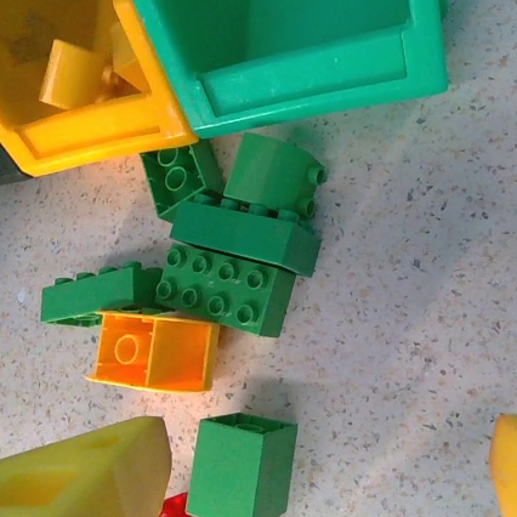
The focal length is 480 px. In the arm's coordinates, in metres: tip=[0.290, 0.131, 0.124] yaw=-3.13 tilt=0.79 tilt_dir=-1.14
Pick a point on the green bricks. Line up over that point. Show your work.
Green bricks: at (236, 260)
Going straight down, the gripper lands at: (432, 411)
Error right in the image ≈ -0.083 m
Error up in the image ≈ 0.068 m
Image right, in the arm's axes = (cos(yaw), sin(yaw)) = (cos(-3.13), sin(-3.13)) = (-1.000, -0.012)
Image up, in the arm's axes = (-sin(yaw), cos(yaw)) = (0.012, -1.000)
Move = error right × image right + error up × image up = -0.083 × (-1.000, -0.012) + 0.068 × (0.012, -1.000) = (0.084, -0.067) m
New position = tip + move = (0.290, 0.131) + (0.084, -0.067) = (0.374, 0.064) m
Length of the move = √(0.084² + (-0.067)²) = 0.107 m
Lined up before moving (within 0.02 m)? 0.107 ≥ 0.02, so no
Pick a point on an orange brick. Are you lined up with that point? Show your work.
Orange brick: at (154, 351)
Going straight down, the gripper lands at: (432, 411)
Error right in the image ≈ -0.109 m
Error up in the image ≈ 0.025 m
Image right, in the arm's axes = (cos(yaw), sin(yaw)) = (cos(-3.13), sin(-3.13)) = (-1.000, -0.012)
Image up, in the arm's axes = (-sin(yaw), cos(yaw)) = (0.012, -1.000)
Move = error right × image right + error up × image up = -0.109 × (-1.000, -0.012) + 0.025 × (0.012, -1.000) = (0.109, -0.024) m
New position = tip + move = (0.290, 0.131) + (0.109, -0.024) = (0.399, 0.107) m
Length of the move = √(0.109² + (-0.024)²) = 0.112 m
Lined up (within 0.02 m)? 0.112 ≥ 0.02, so no
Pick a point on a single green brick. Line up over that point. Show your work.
Single green brick: at (242, 472)
Going straight down, the gripper lands at: (432, 411)
Error right in the image ≈ -0.071 m
Error up in the image ≈ -0.022 m
Image right, in the arm's axes = (cos(yaw), sin(yaw)) = (cos(-3.13), sin(-3.13)) = (-1.000, -0.012)
Image up, in the arm's axes = (-sin(yaw), cos(yaw)) = (0.012, -1.000)
Move = error right × image right + error up × image up = -0.071 × (-1.000, -0.012) + (-0.022) × (0.012, -1.000) = (0.071, 0.023) m
New position = tip + move = (0.290, 0.131) + (0.071, 0.023) = (0.361, 0.154) m
Length of the move = √(0.071² + 0.023²) = 0.075 m
Lined up before moving (within 0.02 m)? 0.075 ≥ 0.02, so no
